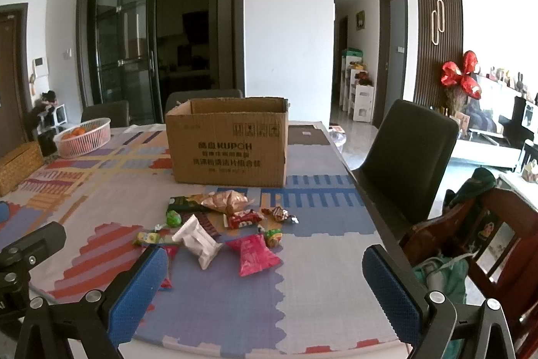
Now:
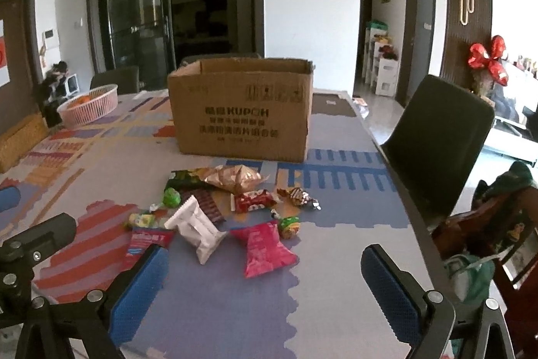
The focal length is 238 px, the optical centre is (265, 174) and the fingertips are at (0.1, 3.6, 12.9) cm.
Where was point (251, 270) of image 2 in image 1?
[245, 270]
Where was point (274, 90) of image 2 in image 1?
[255, 127]
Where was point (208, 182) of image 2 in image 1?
[204, 205]
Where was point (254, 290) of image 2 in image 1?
[248, 287]
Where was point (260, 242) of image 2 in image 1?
[251, 248]
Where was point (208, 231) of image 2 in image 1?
[208, 242]
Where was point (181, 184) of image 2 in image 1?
[180, 208]
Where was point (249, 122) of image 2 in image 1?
[235, 154]
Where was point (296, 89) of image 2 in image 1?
[274, 126]
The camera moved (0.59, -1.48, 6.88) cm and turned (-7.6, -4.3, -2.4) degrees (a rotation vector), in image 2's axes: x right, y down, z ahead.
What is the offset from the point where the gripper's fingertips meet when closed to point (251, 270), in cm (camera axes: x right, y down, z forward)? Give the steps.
In image 1: (245, 270)
Lens distortion: small
With the camera's turn undone = (245, 270) rotated by (7.6, 4.3, 2.4) degrees = (260, 234)
Shift in y = 234 - 270 = -36 px
Pixels from centre = 234 - 174 = 60 px
Depth = (focal length * move down - pixels from centre * move ahead) / shift = (238 * (-1.48) - 60 * 6.88) / (-36) = (-352.24 - 412.8) / (-36) = -765.04 / (-36) = 21.3 cm
Right of the camera: about -1.3 cm
Down from the camera: about 9.0 cm
From the fingertips = (right, down, depth) - fingertips = (-1.3, 9.0, 21.3) - (0.1, 3.6, 12.9) = (-1.4, 5.4, 8.4) cm
Would closing now pinch that exact spot? no
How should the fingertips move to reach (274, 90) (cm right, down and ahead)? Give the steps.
In image 1: (255, 127)
Lens distortion: small
With the camera's turn undone = (255, 127) rotated by (7.6, 4.3, 2.4) degrees = (276, 93)
Shift in y = 93 - 90 = 3 px, too small to triangulate
Depth by eye: about 32.9 cm
Right of the camera: about 1.3 cm
Down from the camera: about -12.2 cm
From the fingertips = (right, down, depth) - fingertips = (1.3, -12.2, 32.9) - (0.1, 3.6, 12.9) = (1.2, -15.8, 20.0) cm
Would closing now pinch that exact spot? no
